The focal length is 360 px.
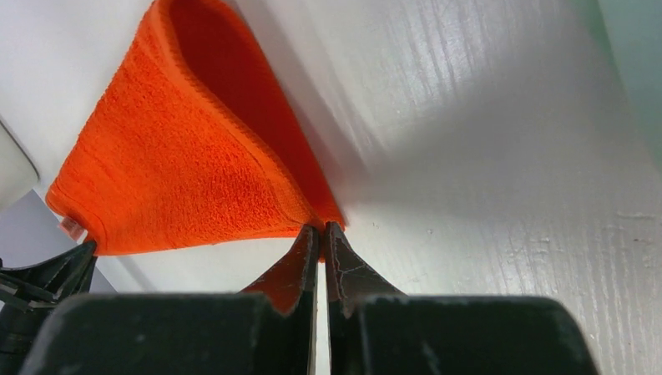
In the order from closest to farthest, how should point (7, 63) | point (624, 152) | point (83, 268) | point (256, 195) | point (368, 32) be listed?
point (624, 152) → point (368, 32) → point (256, 195) → point (7, 63) → point (83, 268)

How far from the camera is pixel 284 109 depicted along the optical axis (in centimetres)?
14.7

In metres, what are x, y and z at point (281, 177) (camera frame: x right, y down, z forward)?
(-0.021, -0.004, 0.151)

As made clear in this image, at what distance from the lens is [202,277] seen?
0.348 metres

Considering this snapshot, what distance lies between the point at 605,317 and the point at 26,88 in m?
0.488

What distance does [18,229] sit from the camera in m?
0.728

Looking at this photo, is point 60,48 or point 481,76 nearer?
point 481,76

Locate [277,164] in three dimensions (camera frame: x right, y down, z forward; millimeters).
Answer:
(-22, -9, 147)

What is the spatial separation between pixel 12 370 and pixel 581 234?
62.3 cm

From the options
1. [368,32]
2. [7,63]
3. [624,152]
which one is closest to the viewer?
[624,152]

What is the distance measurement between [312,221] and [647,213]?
0.348ft

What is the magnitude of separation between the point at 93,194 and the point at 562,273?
15.73 inches

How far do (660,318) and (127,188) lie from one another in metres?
0.325

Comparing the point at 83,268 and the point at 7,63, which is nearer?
the point at 7,63

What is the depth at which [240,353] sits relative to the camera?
3.1 cm

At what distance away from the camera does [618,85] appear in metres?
0.082

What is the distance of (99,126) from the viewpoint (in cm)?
24.7

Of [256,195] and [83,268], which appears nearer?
[256,195]

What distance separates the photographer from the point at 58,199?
440mm

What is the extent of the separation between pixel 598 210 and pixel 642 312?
0.123 feet

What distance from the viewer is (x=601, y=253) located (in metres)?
0.106

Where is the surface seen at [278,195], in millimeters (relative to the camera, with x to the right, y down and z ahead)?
(-24, 3, 162)

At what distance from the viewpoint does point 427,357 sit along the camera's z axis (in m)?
0.031
